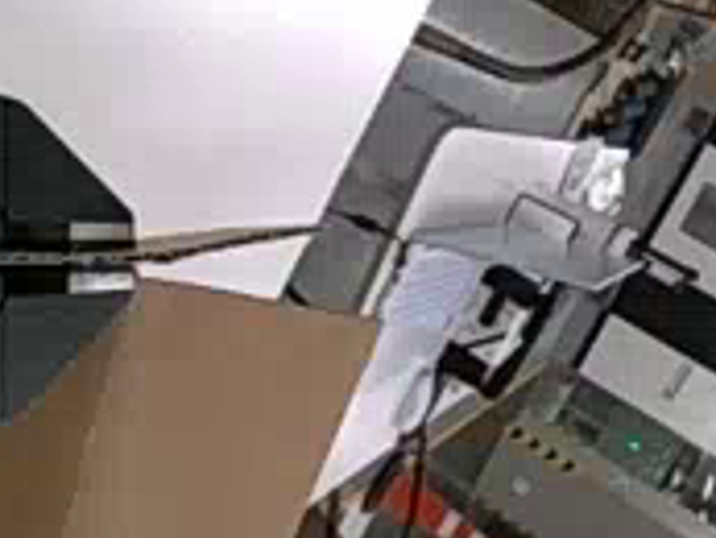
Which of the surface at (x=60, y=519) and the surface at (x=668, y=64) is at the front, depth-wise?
The surface at (x=60, y=519).
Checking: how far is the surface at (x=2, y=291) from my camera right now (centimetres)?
~17 cm.
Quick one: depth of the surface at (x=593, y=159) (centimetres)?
~176 cm.
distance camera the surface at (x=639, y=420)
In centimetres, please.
~1032 cm.
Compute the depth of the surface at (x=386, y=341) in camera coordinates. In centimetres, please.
~120 cm.
